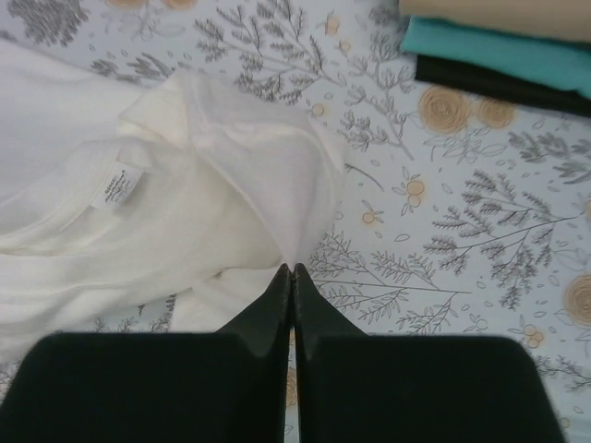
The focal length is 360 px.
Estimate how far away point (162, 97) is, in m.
0.23
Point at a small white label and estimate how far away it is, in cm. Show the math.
Position in the image: (124, 175)
Endpoints: (105, 208), (129, 167)
Apparent span = sqrt((129 - 105)^2 + (208 - 167)^2) = 48 px
Real span: about 2.7 cm
Distance from the camera = focal length * real span / apparent span = 360 * 2.7 / 48 = 20.3 cm
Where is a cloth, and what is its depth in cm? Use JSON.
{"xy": [557, 65], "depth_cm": 24.0}
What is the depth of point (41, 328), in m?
0.22
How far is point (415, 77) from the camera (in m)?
0.28
